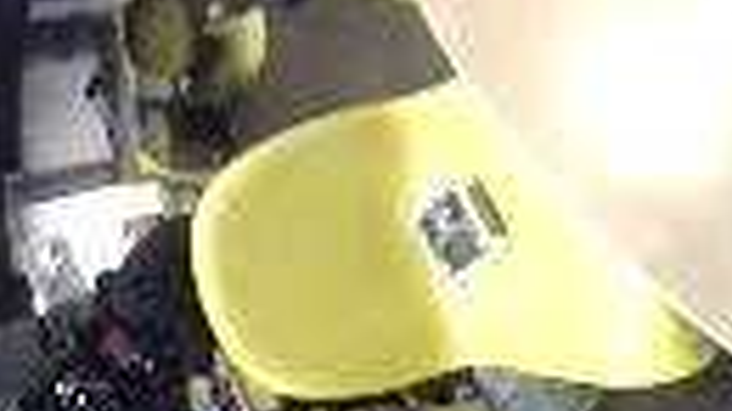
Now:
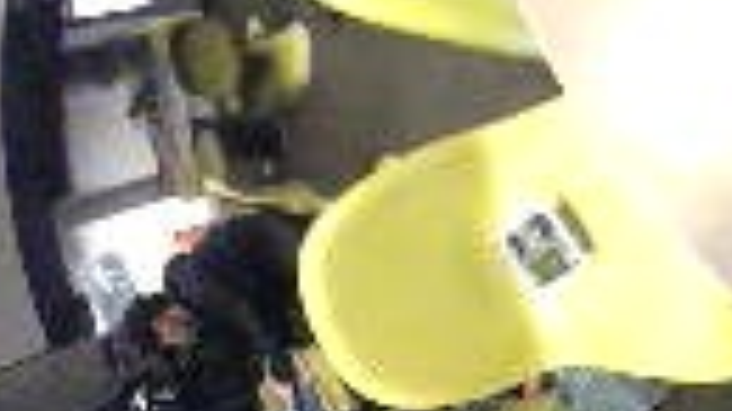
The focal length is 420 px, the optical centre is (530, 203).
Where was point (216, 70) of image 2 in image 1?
[168, 45]
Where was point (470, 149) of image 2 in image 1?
[380, 120]
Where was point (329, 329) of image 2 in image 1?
[221, 306]
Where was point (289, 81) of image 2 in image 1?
[243, 66]
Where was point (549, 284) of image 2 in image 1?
[459, 272]
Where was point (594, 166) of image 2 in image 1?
[510, 144]
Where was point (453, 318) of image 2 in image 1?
[353, 303]
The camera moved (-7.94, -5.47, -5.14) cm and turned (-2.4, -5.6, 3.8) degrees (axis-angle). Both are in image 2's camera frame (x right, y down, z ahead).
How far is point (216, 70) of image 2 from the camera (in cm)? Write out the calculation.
Match in image 1: (168, 45)
Lens distortion: too large to triangulate
Estimated depth ≈ 183.6 cm
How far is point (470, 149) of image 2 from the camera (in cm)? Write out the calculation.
Match in image 1: (380, 120)
Lens distortion: small
With the camera's turn undone = (380, 120) rotated by (2.4, 5.6, -3.8) degrees = (418, 113)
Shift in x = 418 - 470 = -52 px
Pixels from centre = 418 - 530 = -112 px
Depth = (focal length * move right - pixels from centre * move ahead) / shift = (420 * (-7.94) - (-112) * (-5.14)) / (-52) = (-3334.8 - 575.68) / (-52) = -3910.48 / (-52) = 75.2 cm
